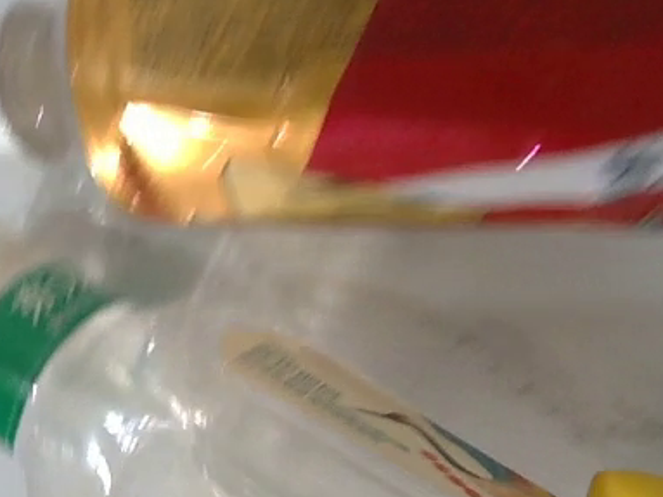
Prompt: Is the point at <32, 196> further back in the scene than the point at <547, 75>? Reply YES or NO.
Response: YES

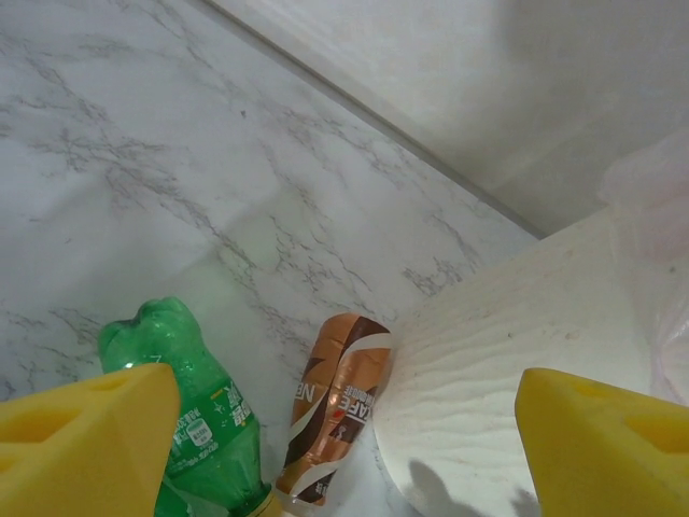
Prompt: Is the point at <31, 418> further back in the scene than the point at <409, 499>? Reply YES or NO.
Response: NO

